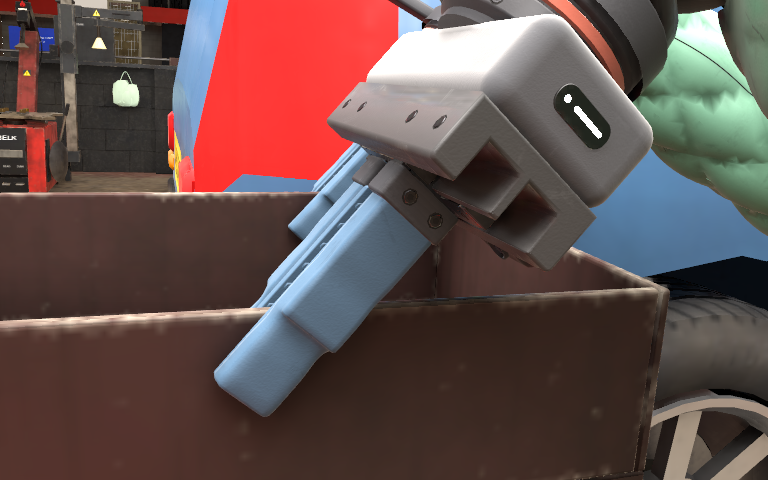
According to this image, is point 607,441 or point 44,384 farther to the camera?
point 607,441

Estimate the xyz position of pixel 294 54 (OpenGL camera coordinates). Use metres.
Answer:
(-0.082, 0.171, -0.650)

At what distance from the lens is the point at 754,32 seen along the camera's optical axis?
190 mm

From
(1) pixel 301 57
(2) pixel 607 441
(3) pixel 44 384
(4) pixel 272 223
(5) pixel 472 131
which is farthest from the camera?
(1) pixel 301 57

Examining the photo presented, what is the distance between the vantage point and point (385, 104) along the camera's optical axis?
8.65 inches

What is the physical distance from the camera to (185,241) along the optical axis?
16.43 inches

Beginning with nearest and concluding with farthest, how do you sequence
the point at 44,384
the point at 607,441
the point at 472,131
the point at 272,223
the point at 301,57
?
the point at 472,131
the point at 44,384
the point at 607,441
the point at 272,223
the point at 301,57

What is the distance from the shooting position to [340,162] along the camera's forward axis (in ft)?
1.46

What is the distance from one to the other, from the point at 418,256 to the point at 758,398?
733 mm

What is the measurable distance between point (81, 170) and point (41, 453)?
7.63 m

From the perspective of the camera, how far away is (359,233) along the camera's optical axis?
204 millimetres

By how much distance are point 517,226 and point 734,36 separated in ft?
0.31

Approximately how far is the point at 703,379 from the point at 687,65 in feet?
1.51

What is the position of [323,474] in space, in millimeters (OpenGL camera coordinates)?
(-20, -78, -236)

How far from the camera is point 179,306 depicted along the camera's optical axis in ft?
1.40

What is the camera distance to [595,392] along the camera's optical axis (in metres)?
0.26

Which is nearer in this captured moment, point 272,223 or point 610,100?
point 610,100

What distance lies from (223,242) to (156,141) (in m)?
7.25

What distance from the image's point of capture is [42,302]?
0.40m

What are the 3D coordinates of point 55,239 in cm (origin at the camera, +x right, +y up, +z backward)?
(-18.4, 0.0, -39.6)

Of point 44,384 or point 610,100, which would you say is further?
point 44,384

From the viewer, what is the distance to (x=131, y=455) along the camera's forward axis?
0.21 metres

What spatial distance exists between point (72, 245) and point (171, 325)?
22.2 centimetres
